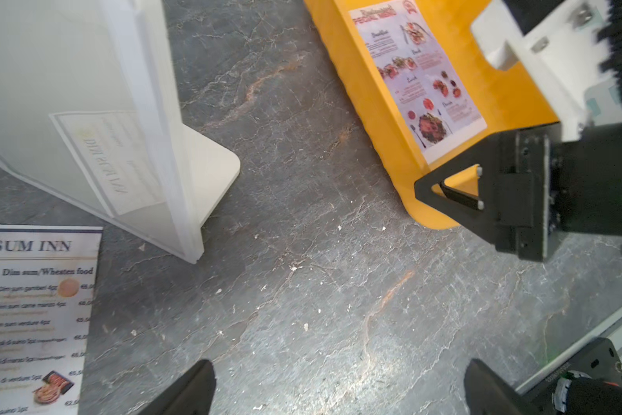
Measured against the white menu holder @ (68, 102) and the yellow tray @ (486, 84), the gripper tips sit closer to the white menu holder.
